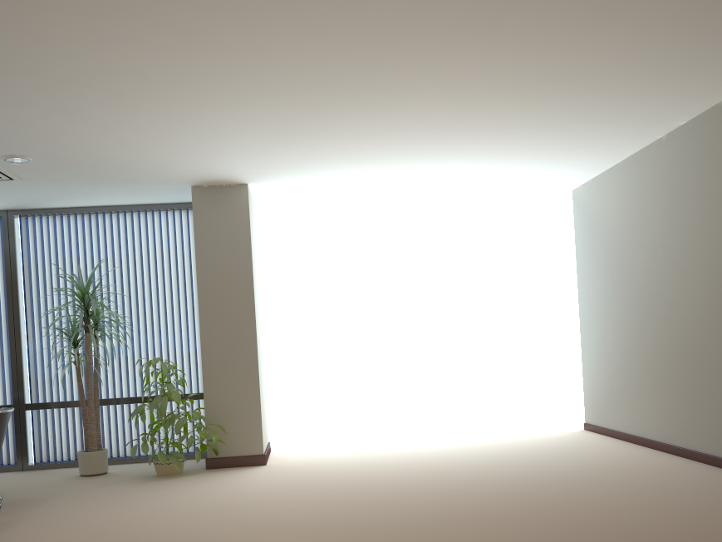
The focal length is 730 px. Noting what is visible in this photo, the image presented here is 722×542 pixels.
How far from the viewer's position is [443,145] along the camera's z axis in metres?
6.97

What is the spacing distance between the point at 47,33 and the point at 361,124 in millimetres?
2626

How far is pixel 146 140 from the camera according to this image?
631 cm

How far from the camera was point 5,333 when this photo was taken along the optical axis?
860cm

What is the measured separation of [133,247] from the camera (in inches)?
349

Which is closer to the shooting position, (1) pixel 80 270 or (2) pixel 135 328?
(1) pixel 80 270

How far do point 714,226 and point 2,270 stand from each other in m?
7.64

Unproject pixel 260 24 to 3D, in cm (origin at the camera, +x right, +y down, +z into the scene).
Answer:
(-56, -137, 427)

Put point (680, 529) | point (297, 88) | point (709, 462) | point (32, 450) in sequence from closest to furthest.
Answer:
point (680, 529) < point (297, 88) < point (709, 462) < point (32, 450)

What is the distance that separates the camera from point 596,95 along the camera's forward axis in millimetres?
5813

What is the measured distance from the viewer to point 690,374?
662 cm

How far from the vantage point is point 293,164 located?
7347 millimetres

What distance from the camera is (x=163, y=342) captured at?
8739mm

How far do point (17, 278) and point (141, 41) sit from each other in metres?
5.19

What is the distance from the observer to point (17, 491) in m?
6.97

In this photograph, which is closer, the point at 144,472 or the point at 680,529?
the point at 680,529

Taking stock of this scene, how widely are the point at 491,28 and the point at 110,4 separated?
6.99 ft

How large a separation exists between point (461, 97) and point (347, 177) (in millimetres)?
2527

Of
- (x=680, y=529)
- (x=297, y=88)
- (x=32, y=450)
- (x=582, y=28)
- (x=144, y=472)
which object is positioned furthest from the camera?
(x=32, y=450)

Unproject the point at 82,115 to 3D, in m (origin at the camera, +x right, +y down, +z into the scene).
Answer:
(-2.06, -1.14, 5.60)

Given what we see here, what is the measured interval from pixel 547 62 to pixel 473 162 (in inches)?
103

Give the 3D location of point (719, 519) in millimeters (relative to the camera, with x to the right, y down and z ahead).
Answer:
(2242, 1552, 4436)
